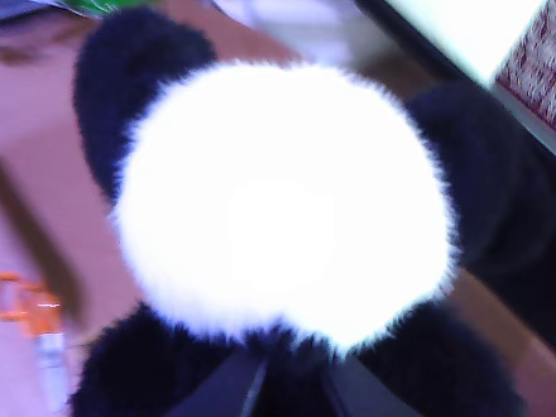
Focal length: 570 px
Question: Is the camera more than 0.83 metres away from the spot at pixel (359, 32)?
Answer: No.

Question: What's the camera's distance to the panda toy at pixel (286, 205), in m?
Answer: 0.100

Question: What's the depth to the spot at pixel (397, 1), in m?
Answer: 0.371

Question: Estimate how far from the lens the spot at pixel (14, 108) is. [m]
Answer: 0.441

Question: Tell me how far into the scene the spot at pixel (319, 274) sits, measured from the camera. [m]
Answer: 0.099

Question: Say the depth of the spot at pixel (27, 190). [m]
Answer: 0.405

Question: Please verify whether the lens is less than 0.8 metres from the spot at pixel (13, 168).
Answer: Yes.

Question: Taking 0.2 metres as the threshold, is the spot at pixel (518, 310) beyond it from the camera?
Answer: Yes.

